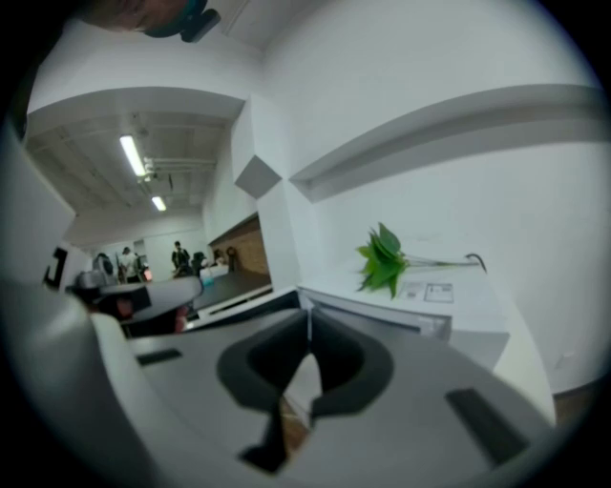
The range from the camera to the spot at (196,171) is 244.4 centimeters.
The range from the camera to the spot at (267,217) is 95.7 centimeters.
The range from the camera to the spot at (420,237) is 49.4 centimeters.
